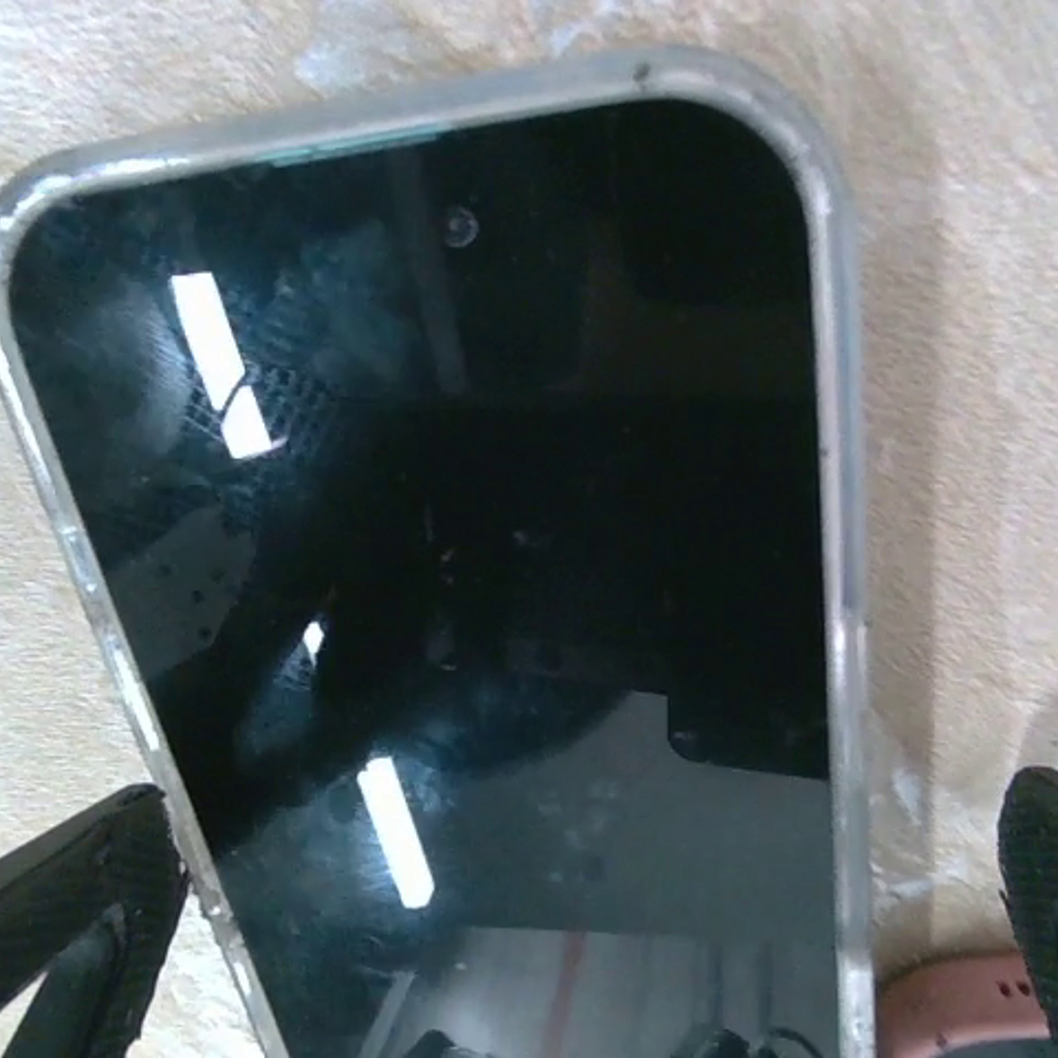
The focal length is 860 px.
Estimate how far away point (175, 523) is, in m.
0.09
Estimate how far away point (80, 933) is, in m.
0.08
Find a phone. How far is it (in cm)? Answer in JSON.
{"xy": [437, 417], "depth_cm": 8.2}
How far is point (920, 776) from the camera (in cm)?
9.9
